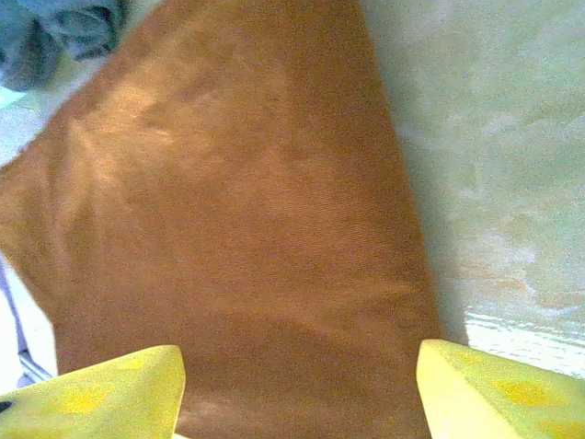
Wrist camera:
<question>Report the depth difference of point [192, 405] with respect to point [432, 415]. No need to be exact. Spell it out.</question>
<answer>one hundred twenty-nine millimetres</answer>
<question>What's the depth of point [144, 183] in this frame? No need to be exact. Spell it out.</question>
<answer>one hundred ninety-six millimetres</answer>
<question>Relative to the camera, is point [337, 98] nearer than point [1, 146]? Yes or no?</question>
<answer>yes</answer>
<question>How far from the camera would you say point [453, 209] is? No need to be exact. Spell it out.</question>
<answer>one hundred forty-four millimetres</answer>
<question>What is the depth value of point [441, 375]? No need to be exact. Spell it out.</question>
<answer>seventy-eight millimetres</answer>
